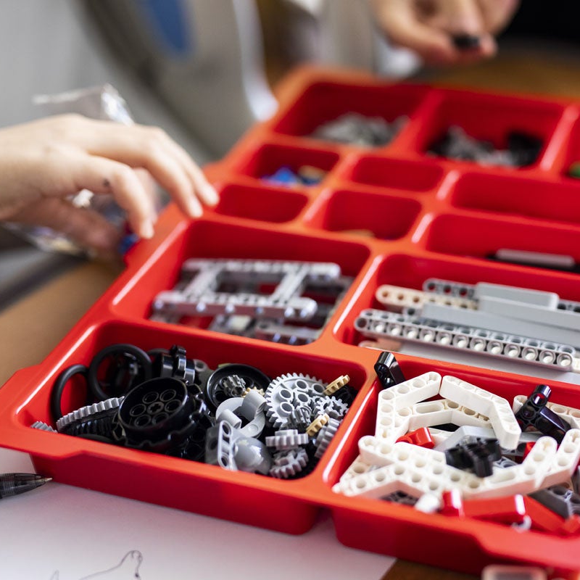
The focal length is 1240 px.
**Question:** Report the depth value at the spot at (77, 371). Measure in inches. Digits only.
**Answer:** 21.4

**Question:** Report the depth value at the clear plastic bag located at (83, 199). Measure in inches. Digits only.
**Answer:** 24.7

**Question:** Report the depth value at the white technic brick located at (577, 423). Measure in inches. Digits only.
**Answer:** 20.2

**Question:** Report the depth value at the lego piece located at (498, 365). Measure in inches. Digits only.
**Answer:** 21.6

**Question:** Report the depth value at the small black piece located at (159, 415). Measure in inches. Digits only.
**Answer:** 19.7

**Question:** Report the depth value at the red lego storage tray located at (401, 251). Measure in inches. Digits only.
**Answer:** 24.1

